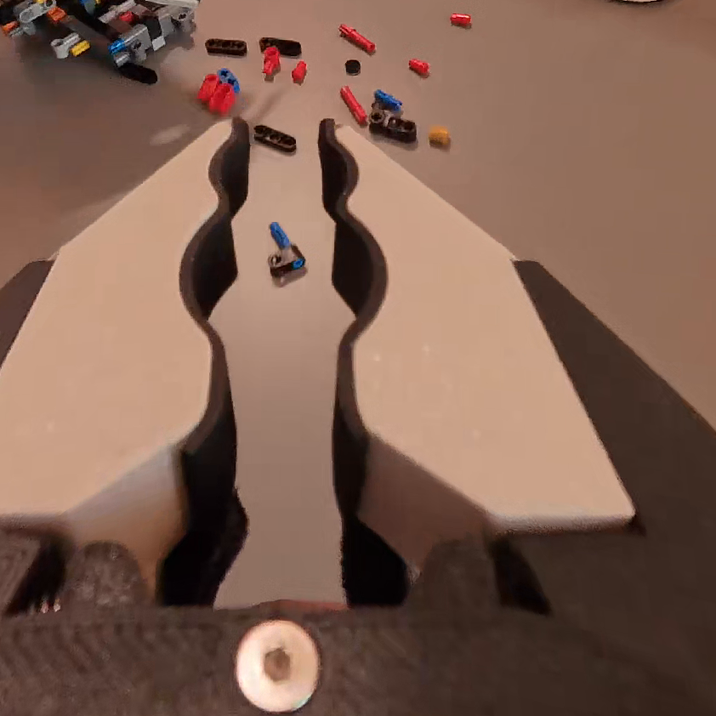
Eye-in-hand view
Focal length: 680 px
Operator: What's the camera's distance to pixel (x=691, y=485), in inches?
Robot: 2.9 inches
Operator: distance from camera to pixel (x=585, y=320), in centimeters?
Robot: 9.0 centimeters
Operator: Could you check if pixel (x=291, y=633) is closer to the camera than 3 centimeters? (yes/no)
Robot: no
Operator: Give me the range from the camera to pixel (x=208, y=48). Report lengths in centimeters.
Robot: 33.5 centimeters
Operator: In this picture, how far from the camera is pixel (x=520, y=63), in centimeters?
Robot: 33.4 centimeters
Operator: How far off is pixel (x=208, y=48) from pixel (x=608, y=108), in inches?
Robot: 8.1 inches
